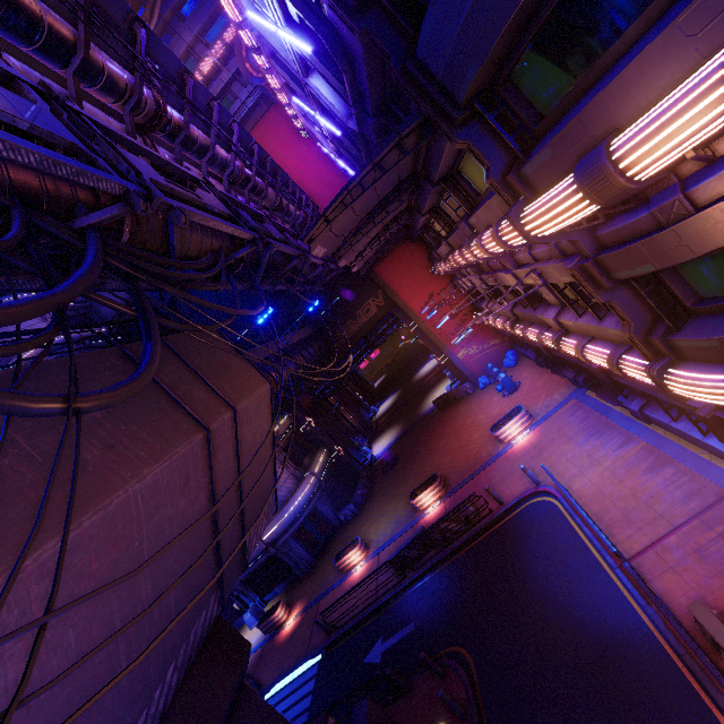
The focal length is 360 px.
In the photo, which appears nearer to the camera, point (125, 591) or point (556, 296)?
point (125, 591)

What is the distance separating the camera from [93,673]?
5242 millimetres

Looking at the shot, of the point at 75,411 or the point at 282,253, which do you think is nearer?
the point at 75,411

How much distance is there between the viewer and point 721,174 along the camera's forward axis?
519 cm

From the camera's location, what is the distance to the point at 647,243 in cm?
629

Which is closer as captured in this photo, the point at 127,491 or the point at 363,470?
the point at 127,491

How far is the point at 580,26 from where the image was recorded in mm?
5461

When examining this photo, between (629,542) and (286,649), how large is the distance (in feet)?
62.4

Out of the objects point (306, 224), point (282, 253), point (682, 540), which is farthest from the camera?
point (306, 224)

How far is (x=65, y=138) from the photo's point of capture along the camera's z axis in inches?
199

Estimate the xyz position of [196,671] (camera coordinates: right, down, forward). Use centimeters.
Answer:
(-359, 669, 783)

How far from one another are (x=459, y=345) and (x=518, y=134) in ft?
71.8

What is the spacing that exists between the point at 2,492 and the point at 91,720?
3.63 metres

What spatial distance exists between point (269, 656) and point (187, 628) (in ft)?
59.1

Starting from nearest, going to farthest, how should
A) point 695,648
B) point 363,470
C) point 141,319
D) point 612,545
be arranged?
point 141,319, point 695,648, point 612,545, point 363,470

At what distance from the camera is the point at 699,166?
5.39 meters

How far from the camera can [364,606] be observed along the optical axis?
58.5 ft

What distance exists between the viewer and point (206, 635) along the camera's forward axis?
27.8 feet

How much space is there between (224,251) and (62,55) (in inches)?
182

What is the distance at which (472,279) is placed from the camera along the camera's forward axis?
788 inches

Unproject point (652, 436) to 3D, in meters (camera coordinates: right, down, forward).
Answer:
(10.32, 2.64, 12.88)

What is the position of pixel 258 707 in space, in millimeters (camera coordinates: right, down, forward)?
(-2464, 8227, 8617)

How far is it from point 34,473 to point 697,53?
1028 cm
